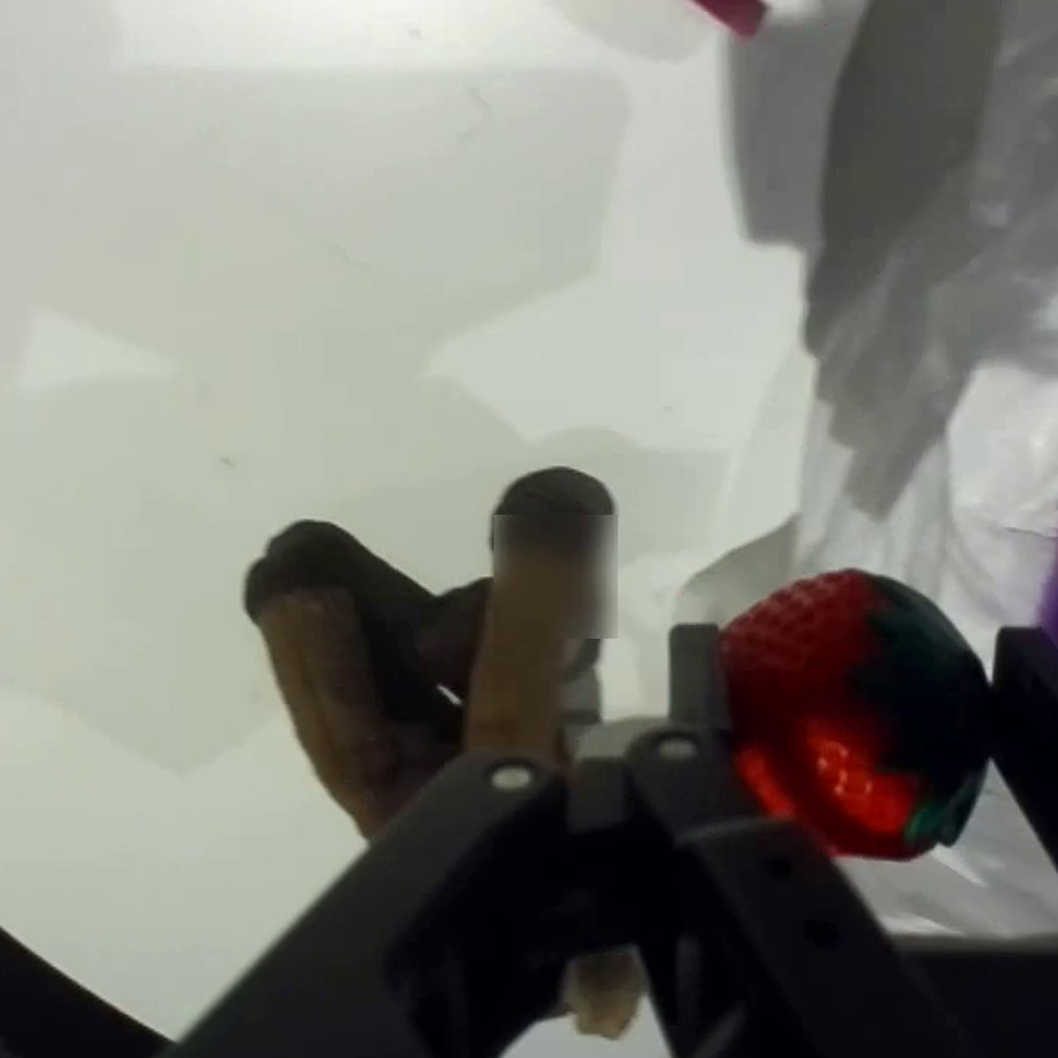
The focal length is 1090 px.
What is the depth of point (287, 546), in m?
0.32
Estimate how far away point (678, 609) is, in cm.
34.8
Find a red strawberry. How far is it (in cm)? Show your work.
Pixel: (833, 731)
Endpoints: (843, 570), (875, 858)
Apparent size = sqrt((875 - 843)**2 + (858 - 570)**2) = 290 px
Real size ~ 4.4 cm
Depth = focal length * real size / apparent size = 1090 * 4.4 / 290 = 16.5 cm
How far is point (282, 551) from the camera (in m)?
0.32
